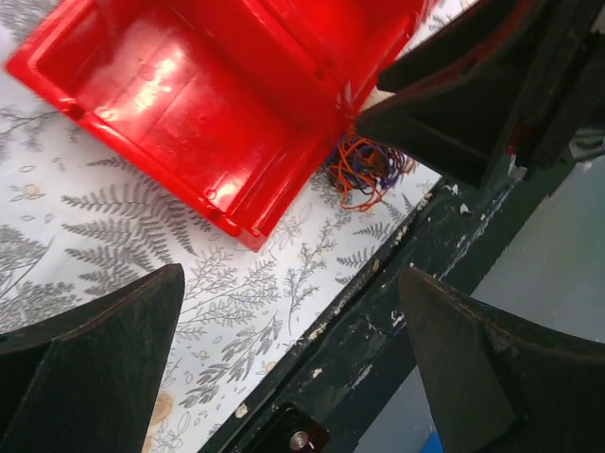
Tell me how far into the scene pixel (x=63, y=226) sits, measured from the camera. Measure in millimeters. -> Maybe 258 mm.
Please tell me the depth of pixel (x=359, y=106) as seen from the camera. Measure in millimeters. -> I'd say 272 mm.
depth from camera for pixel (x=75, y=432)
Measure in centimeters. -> Depth: 7.8 cm.
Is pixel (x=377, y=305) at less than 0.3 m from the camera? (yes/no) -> No
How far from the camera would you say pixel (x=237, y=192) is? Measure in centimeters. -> Somewhere near 30.3 cm.
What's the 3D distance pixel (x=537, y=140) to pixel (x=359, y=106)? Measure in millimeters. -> Just about 132 mm.
